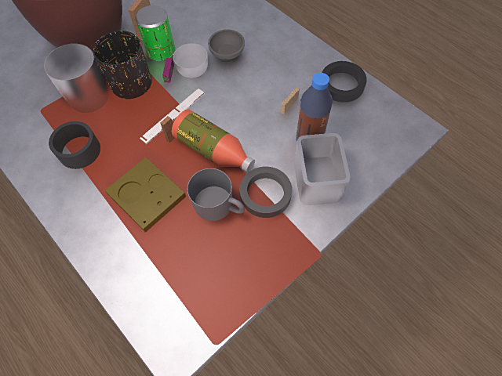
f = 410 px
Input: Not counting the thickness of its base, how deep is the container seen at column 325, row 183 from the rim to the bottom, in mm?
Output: about 77 millimetres
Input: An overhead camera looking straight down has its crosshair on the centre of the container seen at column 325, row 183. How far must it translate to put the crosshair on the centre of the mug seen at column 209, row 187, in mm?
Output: about 225 millimetres
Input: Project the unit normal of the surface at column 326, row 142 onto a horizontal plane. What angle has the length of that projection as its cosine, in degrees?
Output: about 0°
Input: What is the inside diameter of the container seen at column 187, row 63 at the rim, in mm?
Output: about 79 millimetres
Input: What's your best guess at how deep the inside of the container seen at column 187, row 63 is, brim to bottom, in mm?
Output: about 32 millimetres
